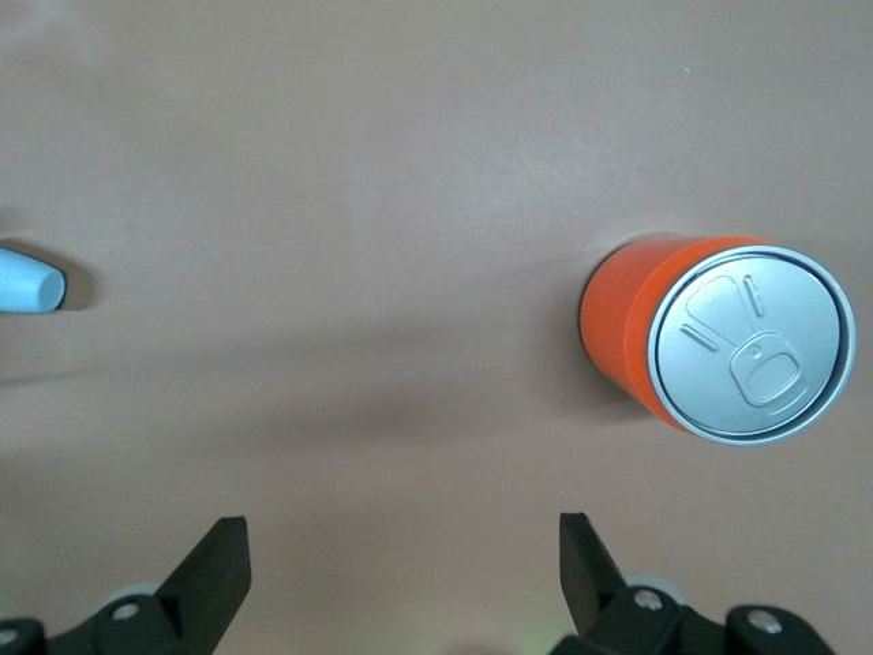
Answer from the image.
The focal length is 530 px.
> The orange can at column 716, row 341: how far in front of the fingers, along the direction the hand points in centimetres? Tell me briefly.
Looks like 26.2 centimeters.
> Should the gripper go up or down in the onboard camera view so it's aimed squarely at the orange can at column 716, row 341? Tell me briefly.
Looks like up.
